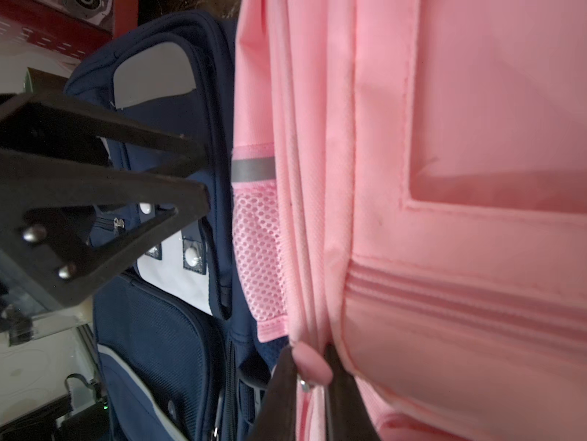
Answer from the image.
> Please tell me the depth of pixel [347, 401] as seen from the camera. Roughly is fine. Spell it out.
Sixty-six millimetres.
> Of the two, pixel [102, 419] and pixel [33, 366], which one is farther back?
Pixel [33, 366].
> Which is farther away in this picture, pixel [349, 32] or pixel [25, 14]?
Pixel [25, 14].
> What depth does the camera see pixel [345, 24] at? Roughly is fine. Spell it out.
Sixty-one millimetres.
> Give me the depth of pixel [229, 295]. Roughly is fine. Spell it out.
One hundred eighty millimetres.
